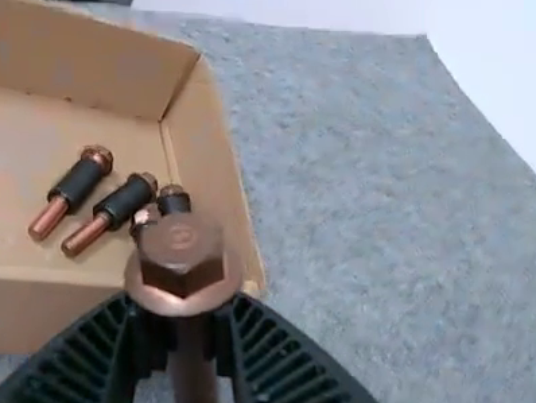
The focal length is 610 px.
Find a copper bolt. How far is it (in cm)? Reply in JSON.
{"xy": [94, 229], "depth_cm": 34.6}
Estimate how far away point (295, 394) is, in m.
0.094
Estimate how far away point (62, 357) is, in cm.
10.3
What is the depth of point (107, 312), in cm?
11.7
